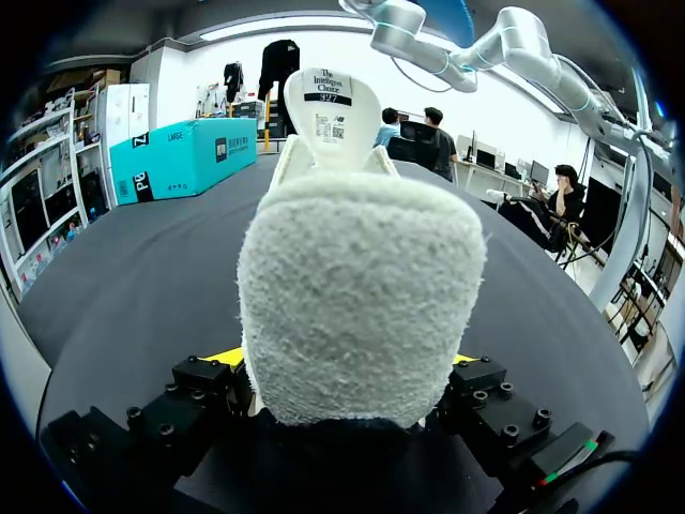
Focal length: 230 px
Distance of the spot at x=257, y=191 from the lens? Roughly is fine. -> ~40 centimeters
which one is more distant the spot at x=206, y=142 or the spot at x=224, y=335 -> The spot at x=206, y=142
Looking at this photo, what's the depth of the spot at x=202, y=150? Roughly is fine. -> ~35 centimeters
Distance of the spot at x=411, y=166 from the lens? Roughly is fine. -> ~83 centimeters
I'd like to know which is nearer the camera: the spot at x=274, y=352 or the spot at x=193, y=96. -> The spot at x=274, y=352
